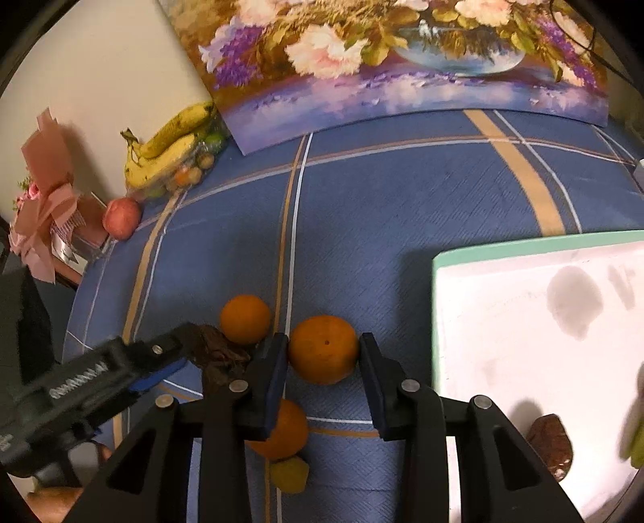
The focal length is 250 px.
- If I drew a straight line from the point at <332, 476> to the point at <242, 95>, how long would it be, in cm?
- about 37.8 cm
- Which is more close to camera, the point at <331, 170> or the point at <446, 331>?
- the point at <446, 331>
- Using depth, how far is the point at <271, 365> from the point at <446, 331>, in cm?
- about 10.0 cm
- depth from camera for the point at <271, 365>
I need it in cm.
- about 9.2 cm
